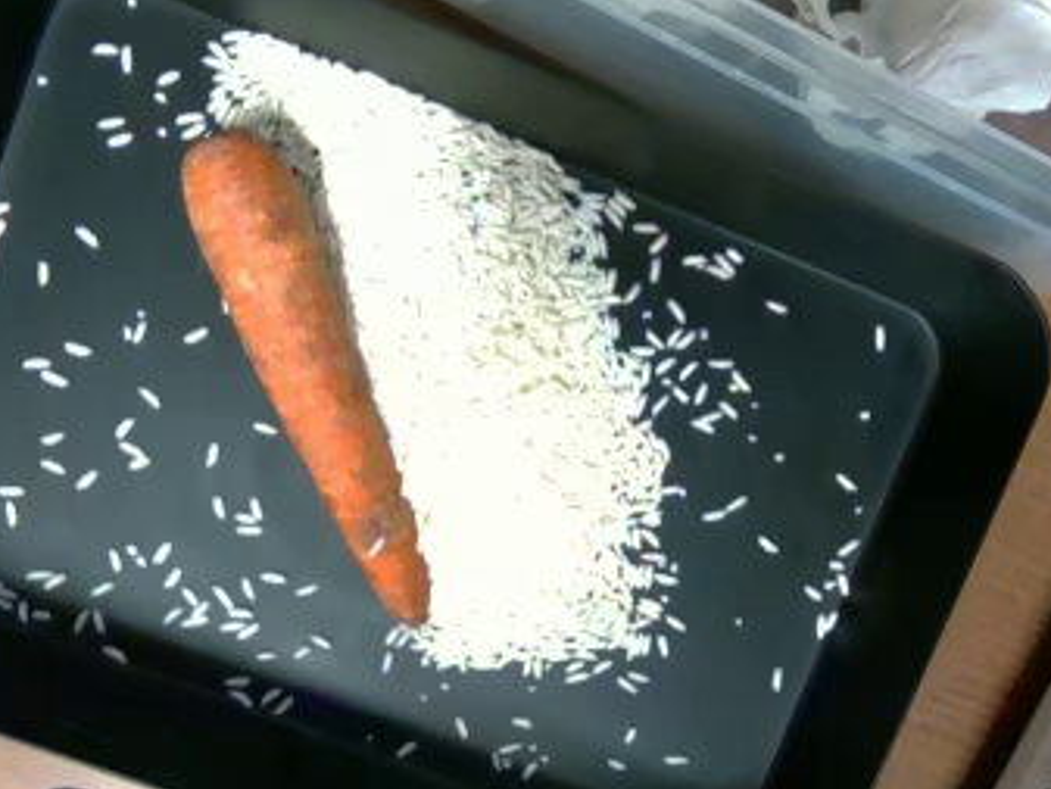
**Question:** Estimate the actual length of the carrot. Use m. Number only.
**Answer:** 0.127

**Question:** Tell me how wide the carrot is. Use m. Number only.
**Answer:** 0.024

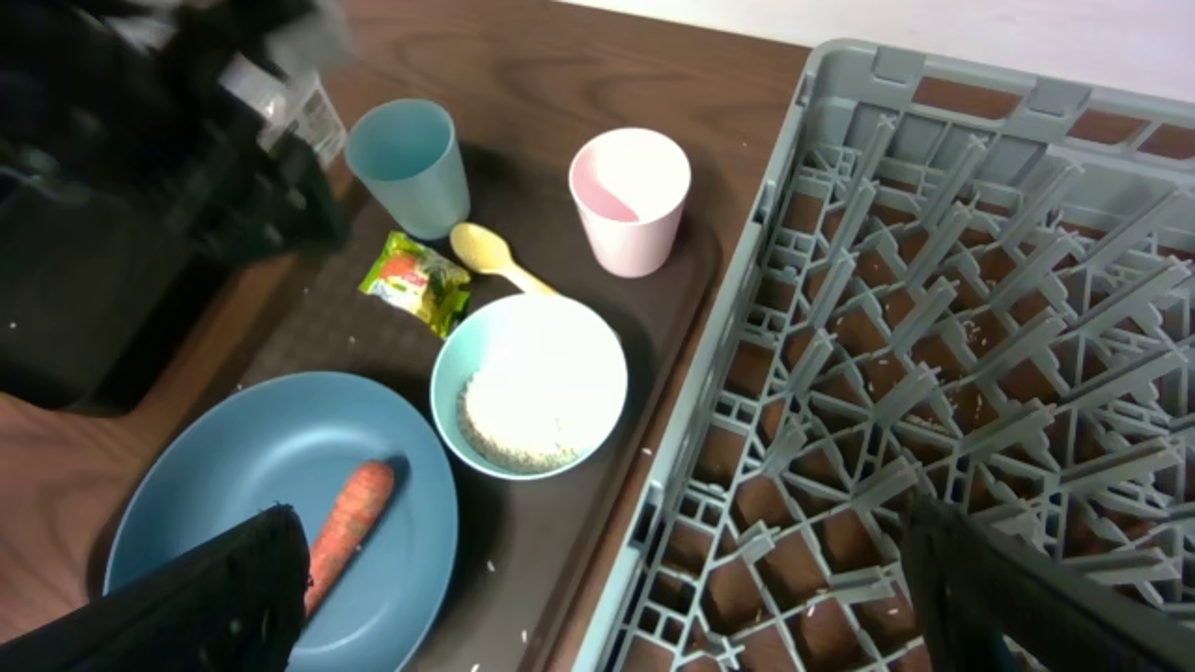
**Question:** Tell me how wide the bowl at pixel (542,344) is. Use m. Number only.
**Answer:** 0.121

